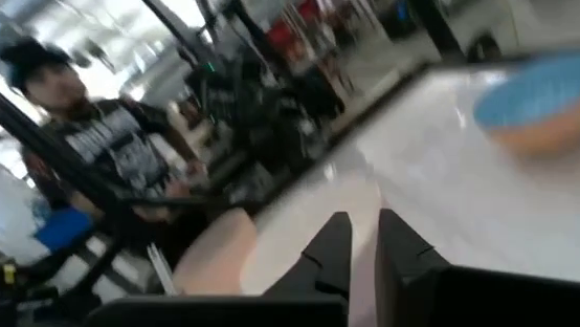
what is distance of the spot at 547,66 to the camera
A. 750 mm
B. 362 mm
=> B
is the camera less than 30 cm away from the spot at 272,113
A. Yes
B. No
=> B
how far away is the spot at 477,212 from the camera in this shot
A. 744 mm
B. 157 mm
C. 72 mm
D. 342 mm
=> D
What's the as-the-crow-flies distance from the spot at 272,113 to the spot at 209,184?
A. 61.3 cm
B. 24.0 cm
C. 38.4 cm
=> A
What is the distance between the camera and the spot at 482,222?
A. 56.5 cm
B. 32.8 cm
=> B
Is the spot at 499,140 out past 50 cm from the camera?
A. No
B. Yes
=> A
